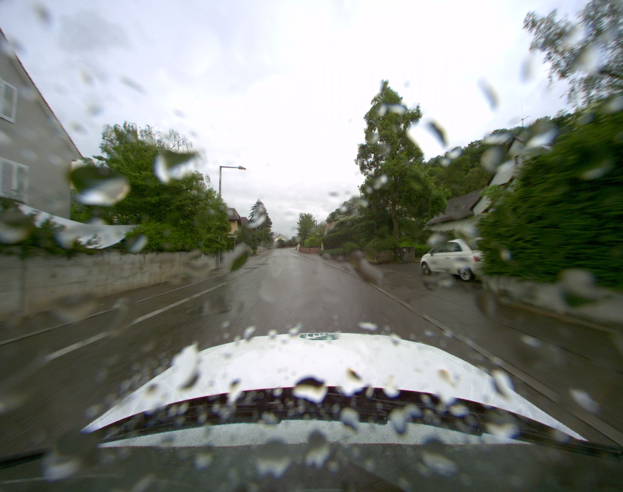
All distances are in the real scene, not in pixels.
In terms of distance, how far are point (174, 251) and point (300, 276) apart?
6.33m

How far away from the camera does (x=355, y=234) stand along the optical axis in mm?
21922

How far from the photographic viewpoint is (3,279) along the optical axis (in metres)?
5.04

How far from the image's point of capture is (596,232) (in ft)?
12.7

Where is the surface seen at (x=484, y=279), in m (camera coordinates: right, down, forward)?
(4.65, 0.94, 6.43)

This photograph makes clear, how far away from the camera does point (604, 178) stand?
3597mm

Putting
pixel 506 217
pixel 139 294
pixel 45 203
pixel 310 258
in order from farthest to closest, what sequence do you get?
pixel 310 258
pixel 45 203
pixel 139 294
pixel 506 217

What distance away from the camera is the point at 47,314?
18.7 feet

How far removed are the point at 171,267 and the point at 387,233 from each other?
18076 mm

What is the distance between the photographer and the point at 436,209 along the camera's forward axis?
21.8m

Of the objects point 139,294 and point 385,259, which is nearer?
point 139,294

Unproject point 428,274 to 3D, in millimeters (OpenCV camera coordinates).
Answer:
(4940, 1297, 10246)

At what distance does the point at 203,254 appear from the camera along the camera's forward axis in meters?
15.4

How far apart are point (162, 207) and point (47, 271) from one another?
5.61m

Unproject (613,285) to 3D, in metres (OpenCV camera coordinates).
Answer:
(4.67, 0.63, 3.66)

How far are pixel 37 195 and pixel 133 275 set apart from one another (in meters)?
5.26

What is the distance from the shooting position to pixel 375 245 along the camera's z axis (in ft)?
57.6

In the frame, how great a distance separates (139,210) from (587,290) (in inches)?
585

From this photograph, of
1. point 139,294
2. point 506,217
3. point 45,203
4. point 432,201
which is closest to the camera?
point 506,217

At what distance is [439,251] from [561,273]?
5123 millimetres

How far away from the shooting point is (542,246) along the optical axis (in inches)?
185

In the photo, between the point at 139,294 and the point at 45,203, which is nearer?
the point at 139,294

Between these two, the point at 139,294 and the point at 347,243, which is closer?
the point at 139,294
